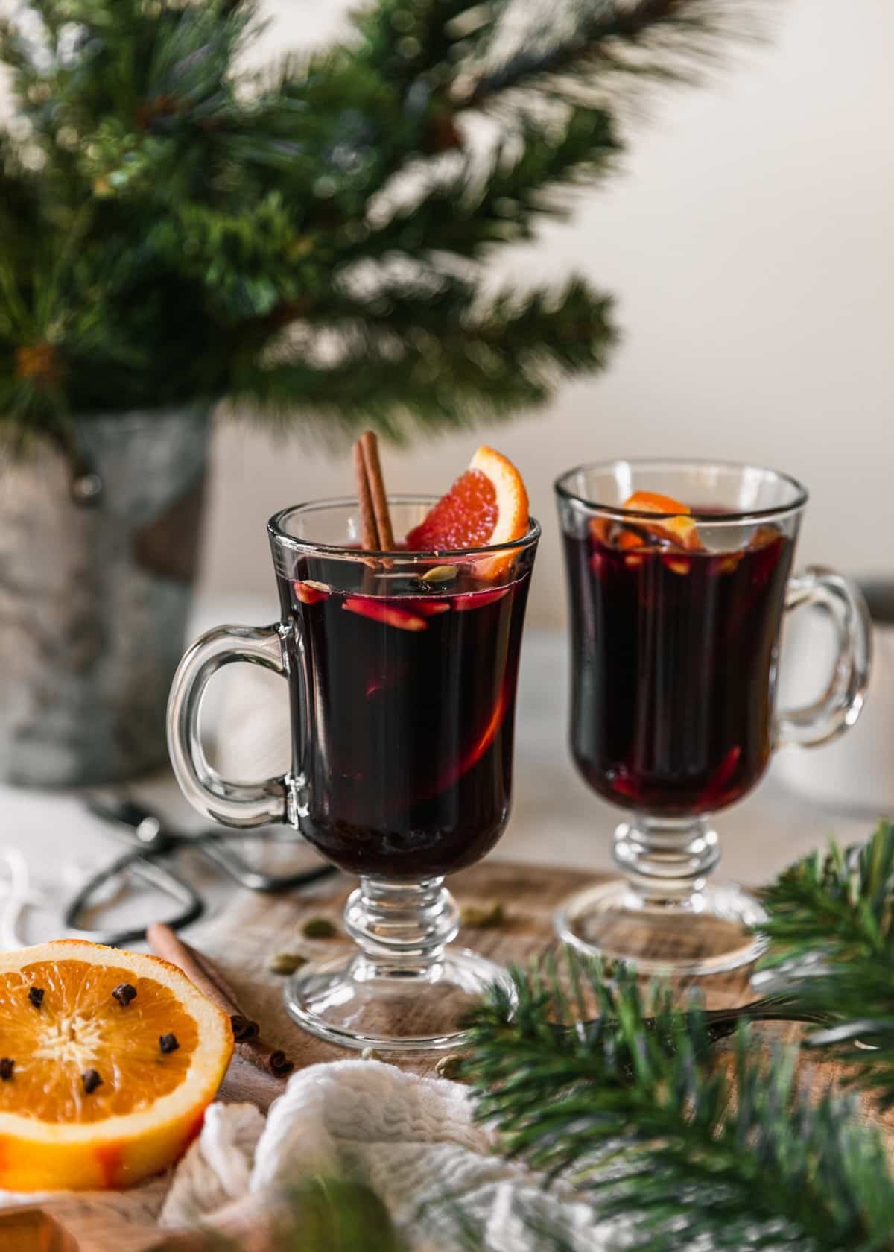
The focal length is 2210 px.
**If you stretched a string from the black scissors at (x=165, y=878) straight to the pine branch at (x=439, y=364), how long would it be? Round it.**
8 inches.

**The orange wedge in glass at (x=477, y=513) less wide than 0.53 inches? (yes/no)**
No.

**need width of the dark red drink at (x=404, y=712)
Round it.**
2 inches.

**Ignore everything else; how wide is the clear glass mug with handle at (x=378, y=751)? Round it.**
4 inches.

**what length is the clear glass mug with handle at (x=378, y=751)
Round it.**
6 inches.

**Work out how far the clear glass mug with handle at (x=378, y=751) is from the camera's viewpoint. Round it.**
23 inches.

